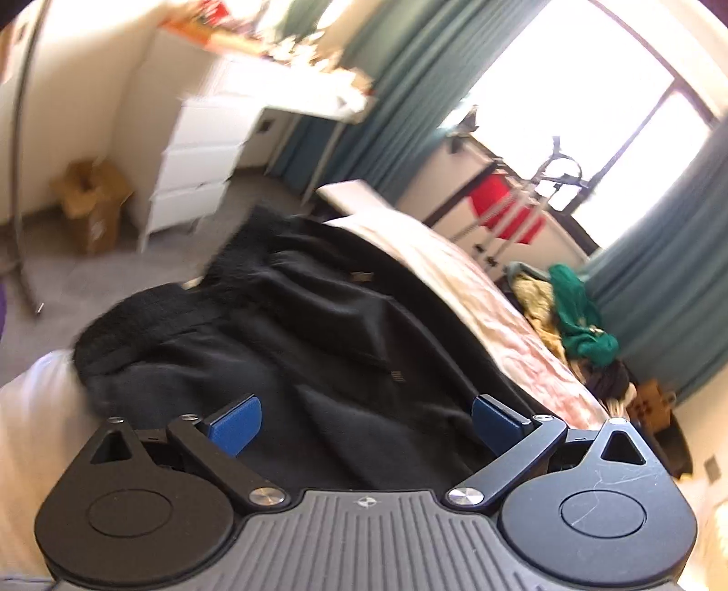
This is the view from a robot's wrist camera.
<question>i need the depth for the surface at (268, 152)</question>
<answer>1.89 metres.</answer>
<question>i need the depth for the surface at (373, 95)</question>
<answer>1.65 metres.</answer>
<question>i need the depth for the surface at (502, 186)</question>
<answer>1.31 metres.</answer>
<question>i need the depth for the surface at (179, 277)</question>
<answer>1.11 metres.</answer>
